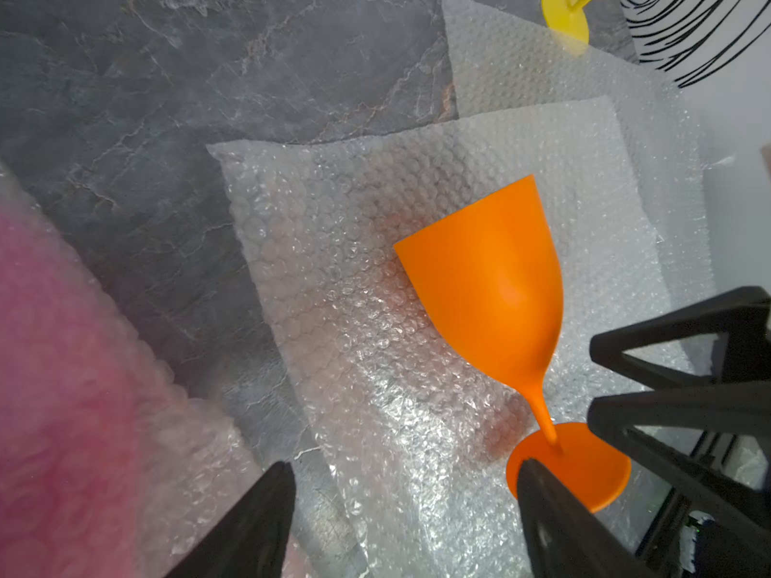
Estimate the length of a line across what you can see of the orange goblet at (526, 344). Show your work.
Real size ~ 16.5 cm
Endpoints: (462, 209), (605, 508)
Apparent size = sqrt((605 - 462)**2 + (508 - 209)**2) = 331 px
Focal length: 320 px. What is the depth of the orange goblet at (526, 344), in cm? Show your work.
Distance = focal length * real size / apparent size = 320 * 16.5 / 331 = 16.0 cm
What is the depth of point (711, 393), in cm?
12.4
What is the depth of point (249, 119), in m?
0.172
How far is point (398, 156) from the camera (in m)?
0.213
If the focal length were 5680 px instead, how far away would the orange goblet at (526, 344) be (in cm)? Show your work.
Distance = focal length * real size / apparent size = 5680 * 16.5 / 331 = 283.1 cm
